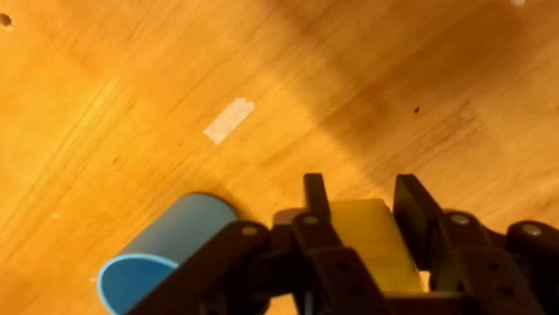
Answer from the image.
Which one is less deep in the scene, point <421, 199> or point <78, 144>? point <421, 199>
Please tell me the depth of point <33, 52> as seen from the camera. Measure in inches. Roughly is fine. about 11 inches
Find the real distance, not the image one, between point <78, 144> and point <259, 170>. Measure in inches. Roughly is fine. about 6 inches
In this picture, how far from the camera is point <394, 98>, in inches? Roughly is fine. about 10 inches
